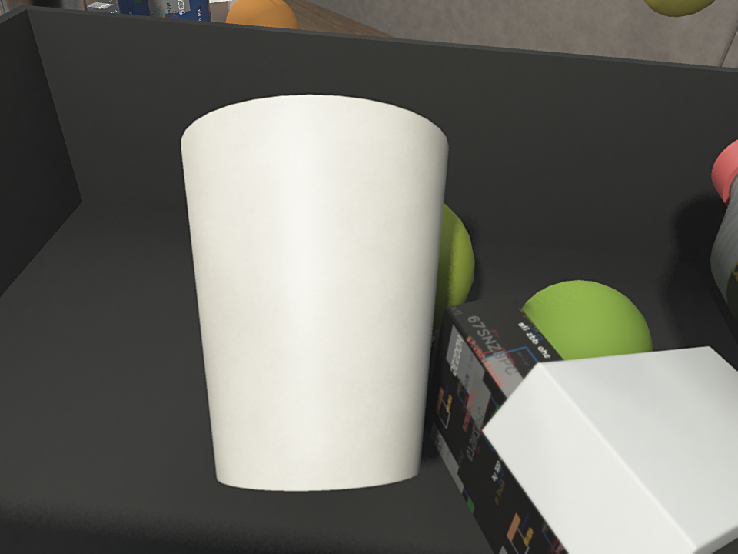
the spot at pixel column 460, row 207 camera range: 36 cm
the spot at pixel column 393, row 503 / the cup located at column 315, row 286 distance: 12 cm
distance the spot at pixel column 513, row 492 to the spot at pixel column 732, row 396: 7 cm
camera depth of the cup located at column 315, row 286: 16 cm
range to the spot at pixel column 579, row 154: 33 cm
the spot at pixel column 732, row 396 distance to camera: 17 cm
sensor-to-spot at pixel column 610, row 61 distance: 30 cm
